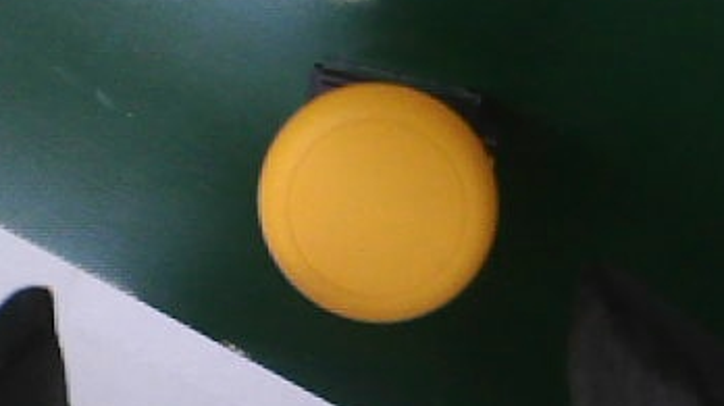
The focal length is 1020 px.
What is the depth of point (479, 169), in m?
0.146
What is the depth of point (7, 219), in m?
0.241
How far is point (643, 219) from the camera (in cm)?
22.6
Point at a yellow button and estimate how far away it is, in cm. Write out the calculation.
Position in the image: (377, 184)
Edge pixels: (259, 203), (496, 203)
Span in pixels = 496 − 259 = 237 px
Physical span ≈ 3.4 cm
Distance from the camera = focal length × physical span ÷ span in pixels = 1020 × 3.4 ÷ 237 = 14.6 cm
